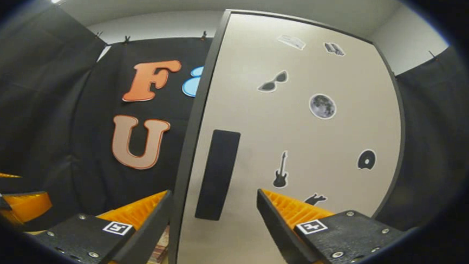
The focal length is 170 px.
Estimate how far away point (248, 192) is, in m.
0.210
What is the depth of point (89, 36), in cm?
65.9
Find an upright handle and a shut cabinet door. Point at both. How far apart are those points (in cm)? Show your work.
Upright handle: pixel (217, 174), depth ≈ 21.6 cm
Shut cabinet door: pixel (300, 143), depth ≈ 21.7 cm
Gap across the image ≈ 12.5 cm
Depth gap = 21.7 − 21.6 = 0.1 cm
Total distance = √(gap across the image² + depth gap²) = √(12.5² + 0.1²) = 12.5 cm
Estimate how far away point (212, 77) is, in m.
0.249
